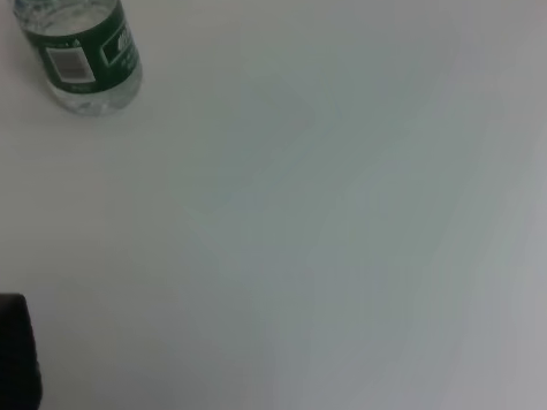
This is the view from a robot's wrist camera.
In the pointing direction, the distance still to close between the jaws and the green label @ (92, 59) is 311 mm.
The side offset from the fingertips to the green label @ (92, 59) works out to 124 mm left.
